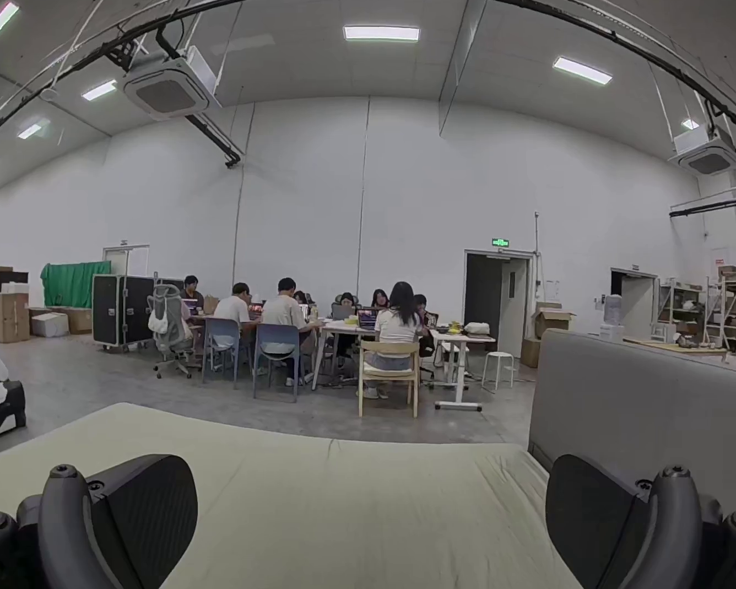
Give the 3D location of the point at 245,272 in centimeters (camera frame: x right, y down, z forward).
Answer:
(-249.8, -46.8, 610.1)

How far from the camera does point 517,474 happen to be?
35.55 inches

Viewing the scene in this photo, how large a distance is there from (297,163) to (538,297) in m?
5.71

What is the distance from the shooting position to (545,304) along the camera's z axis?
19.198 ft

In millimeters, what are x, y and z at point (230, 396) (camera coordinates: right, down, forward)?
(-1435, 1051, 2952)

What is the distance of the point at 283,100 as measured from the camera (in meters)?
6.13

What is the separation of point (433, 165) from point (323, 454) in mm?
6123

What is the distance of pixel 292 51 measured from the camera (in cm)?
453.8

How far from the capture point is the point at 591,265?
5.93m

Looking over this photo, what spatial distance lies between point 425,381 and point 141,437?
11.885 feet

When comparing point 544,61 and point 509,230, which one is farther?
point 509,230

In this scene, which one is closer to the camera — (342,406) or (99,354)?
(342,406)

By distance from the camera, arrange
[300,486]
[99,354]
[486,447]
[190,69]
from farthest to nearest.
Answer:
[99,354] → [190,69] → [486,447] → [300,486]

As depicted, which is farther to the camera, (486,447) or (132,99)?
(132,99)

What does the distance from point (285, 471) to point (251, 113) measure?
24.469 feet

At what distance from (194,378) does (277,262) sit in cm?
312.5

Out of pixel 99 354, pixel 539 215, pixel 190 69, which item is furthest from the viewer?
pixel 539 215

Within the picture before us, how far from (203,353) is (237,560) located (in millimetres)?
3561

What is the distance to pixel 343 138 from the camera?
6.08m

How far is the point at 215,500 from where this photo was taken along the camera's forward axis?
69.7cm

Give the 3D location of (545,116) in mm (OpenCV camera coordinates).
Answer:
(4115, -4220, 5848)

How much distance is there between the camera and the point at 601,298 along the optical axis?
5.92 m

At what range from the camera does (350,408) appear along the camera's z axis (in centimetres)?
295.3
